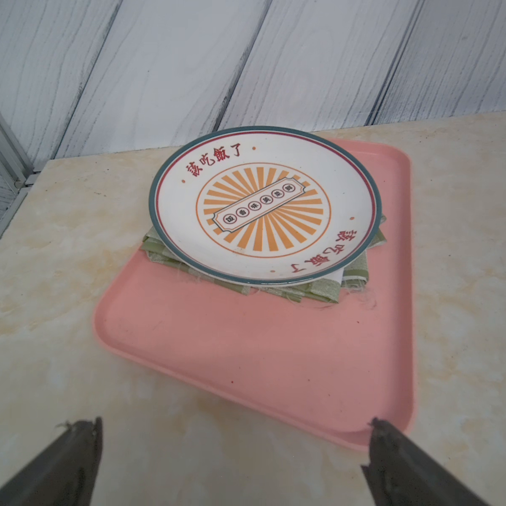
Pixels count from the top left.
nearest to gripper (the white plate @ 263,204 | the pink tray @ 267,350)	the pink tray
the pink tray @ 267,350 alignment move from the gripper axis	3.2 cm to the right; 4.8 cm down
